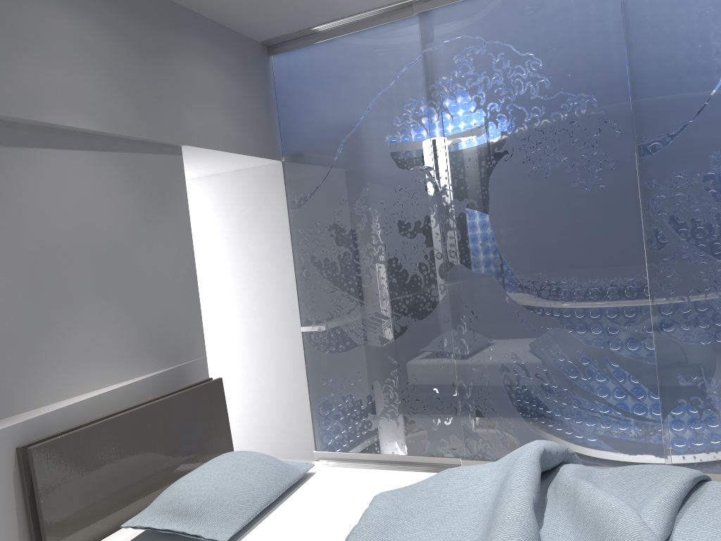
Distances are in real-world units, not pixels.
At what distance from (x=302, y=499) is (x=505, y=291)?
167 centimetres

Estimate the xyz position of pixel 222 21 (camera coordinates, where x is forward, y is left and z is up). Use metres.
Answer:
(3.57, 0.79, 1.42)

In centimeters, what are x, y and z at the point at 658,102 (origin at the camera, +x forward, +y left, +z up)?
(307, -147, 83)

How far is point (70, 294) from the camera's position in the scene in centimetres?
256

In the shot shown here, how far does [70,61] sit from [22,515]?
177 centimetres

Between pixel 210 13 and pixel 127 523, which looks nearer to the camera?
pixel 127 523

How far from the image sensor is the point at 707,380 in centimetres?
307

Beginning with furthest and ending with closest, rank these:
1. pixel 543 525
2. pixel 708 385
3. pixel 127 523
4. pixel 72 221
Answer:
pixel 708 385
pixel 72 221
pixel 127 523
pixel 543 525

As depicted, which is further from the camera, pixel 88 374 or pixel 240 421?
pixel 240 421

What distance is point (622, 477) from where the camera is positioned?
7.17ft

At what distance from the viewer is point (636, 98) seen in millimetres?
3112

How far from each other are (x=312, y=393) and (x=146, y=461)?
5.45 feet

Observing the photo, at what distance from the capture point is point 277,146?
4.06 meters

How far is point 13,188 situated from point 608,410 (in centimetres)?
298

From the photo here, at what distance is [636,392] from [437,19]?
230 centimetres

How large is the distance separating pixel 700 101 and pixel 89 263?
291cm

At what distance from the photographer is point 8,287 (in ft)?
7.60

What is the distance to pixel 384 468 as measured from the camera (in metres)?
3.86

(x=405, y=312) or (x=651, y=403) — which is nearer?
(x=651, y=403)

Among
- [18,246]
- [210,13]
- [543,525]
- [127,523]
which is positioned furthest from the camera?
[210,13]

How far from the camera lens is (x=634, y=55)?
3101mm

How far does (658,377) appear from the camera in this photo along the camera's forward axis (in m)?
3.17

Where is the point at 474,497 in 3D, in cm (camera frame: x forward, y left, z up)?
(220, -40, -80)
